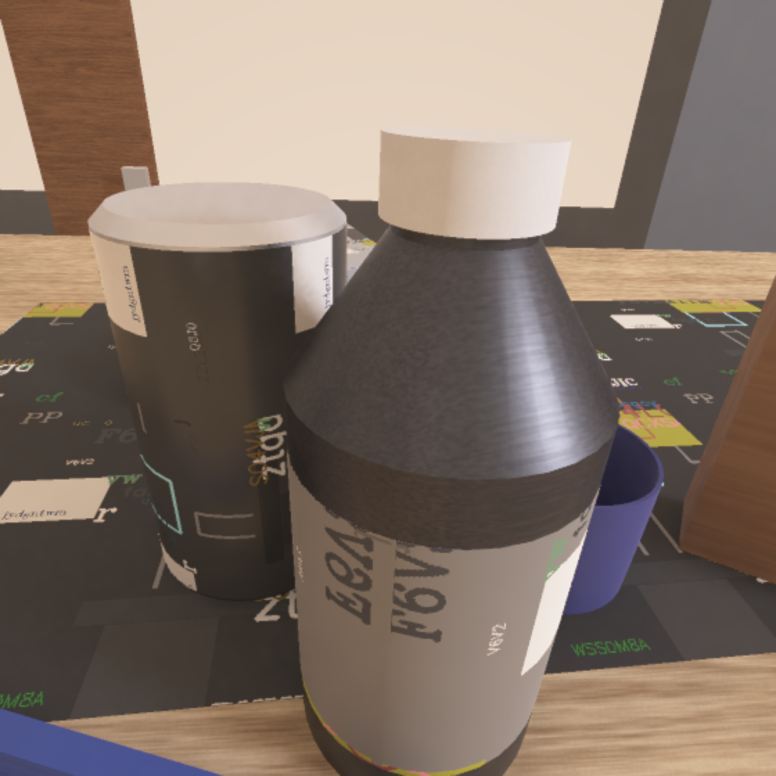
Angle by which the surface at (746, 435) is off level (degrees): 90
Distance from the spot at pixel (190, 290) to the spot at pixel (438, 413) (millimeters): 71
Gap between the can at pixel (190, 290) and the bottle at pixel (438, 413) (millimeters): 14
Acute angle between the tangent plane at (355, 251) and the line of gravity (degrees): 90
